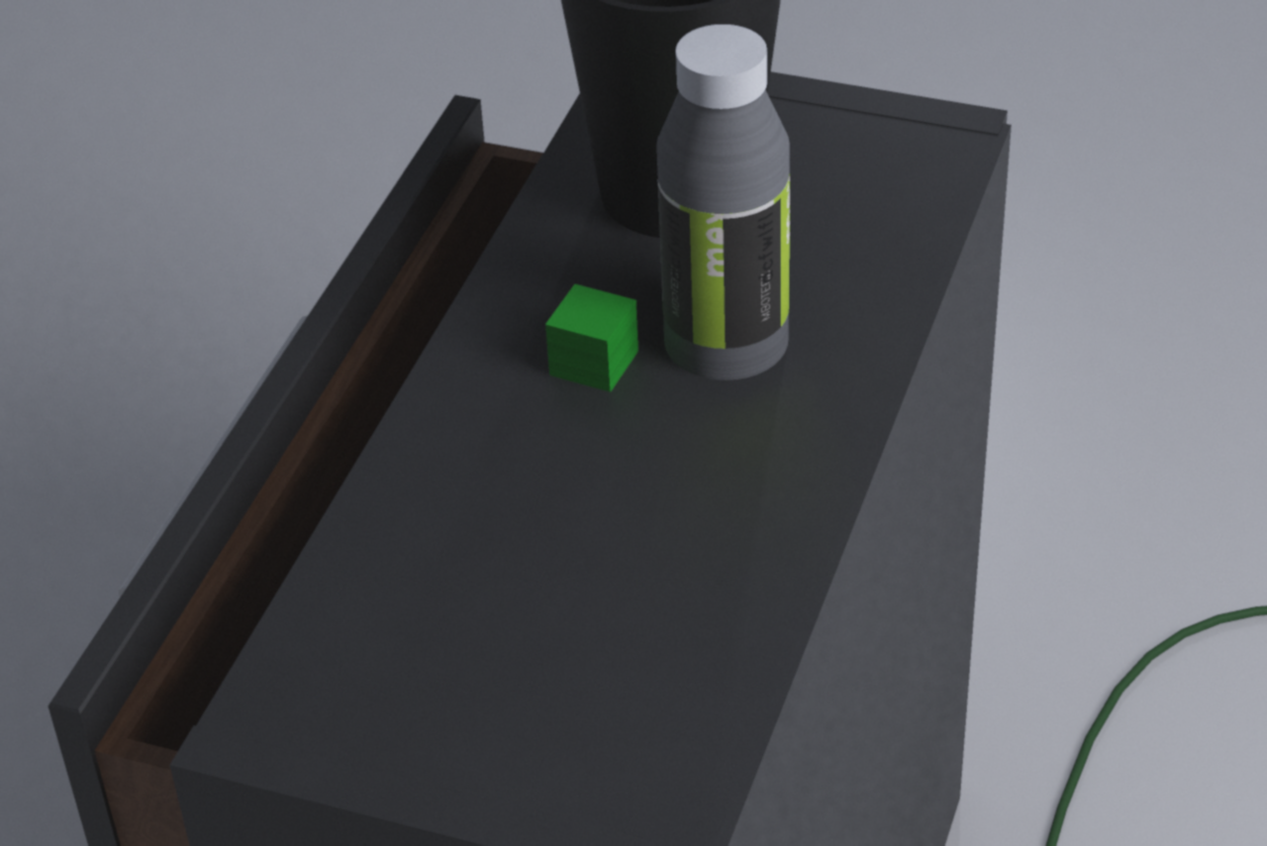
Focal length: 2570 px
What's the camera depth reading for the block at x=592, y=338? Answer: 90.1 cm
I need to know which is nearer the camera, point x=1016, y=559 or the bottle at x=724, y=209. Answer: The bottle at x=724, y=209
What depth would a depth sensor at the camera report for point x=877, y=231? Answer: 97.7 cm
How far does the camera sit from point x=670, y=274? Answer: 89.9 cm
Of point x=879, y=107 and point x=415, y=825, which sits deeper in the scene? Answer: Point x=879, y=107
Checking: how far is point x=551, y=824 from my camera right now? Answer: 77.2 cm
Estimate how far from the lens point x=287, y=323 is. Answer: 160.6 cm
